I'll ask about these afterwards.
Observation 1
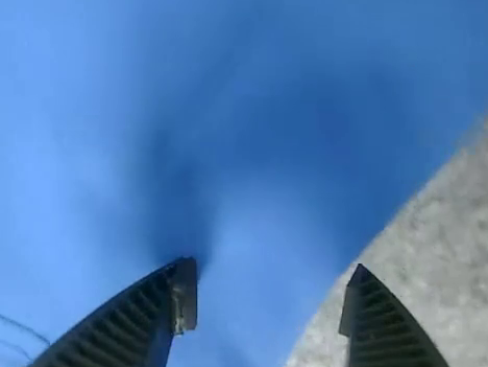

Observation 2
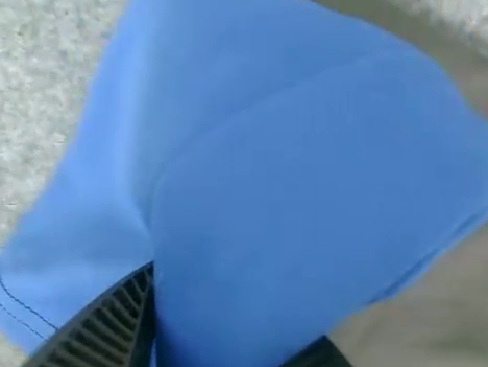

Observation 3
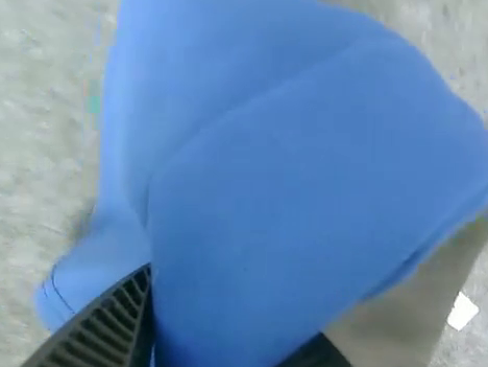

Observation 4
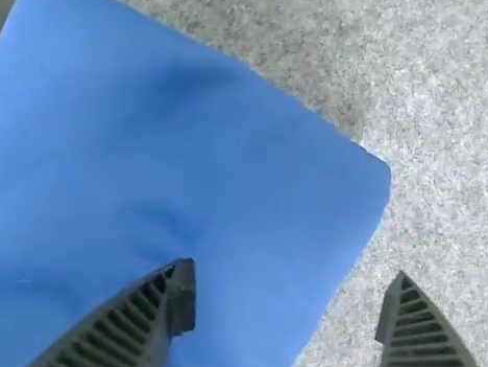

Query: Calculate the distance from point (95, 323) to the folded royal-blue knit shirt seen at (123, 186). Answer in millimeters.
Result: about 88mm
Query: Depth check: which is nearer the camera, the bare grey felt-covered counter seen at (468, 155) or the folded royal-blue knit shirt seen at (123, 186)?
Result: the folded royal-blue knit shirt
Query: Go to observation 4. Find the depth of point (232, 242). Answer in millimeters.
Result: about 186mm
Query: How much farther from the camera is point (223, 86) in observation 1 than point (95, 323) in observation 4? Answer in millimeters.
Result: 26mm
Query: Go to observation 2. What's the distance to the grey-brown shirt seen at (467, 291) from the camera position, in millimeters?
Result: about 195mm
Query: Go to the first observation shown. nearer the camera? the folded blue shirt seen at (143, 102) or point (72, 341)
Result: point (72, 341)
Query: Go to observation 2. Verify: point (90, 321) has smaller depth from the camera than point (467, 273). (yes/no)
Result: yes
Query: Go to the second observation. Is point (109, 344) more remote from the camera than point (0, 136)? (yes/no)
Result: no
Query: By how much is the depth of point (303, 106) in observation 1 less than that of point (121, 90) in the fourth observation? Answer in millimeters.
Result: 47mm
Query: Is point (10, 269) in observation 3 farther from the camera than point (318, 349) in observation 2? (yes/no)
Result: yes
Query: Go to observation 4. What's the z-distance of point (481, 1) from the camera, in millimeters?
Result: about 230mm
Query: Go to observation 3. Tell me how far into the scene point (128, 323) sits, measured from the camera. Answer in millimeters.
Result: about 104mm
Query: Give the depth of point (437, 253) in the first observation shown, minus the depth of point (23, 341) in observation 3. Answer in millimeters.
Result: -98mm
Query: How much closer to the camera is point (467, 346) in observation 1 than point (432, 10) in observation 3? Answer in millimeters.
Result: 107mm
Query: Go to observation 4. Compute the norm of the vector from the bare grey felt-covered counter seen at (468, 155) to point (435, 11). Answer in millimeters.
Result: about 69mm
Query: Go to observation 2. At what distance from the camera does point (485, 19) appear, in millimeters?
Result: about 193mm
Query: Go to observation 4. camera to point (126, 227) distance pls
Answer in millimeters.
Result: about 182mm
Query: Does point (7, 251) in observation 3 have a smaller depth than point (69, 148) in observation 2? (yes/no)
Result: no
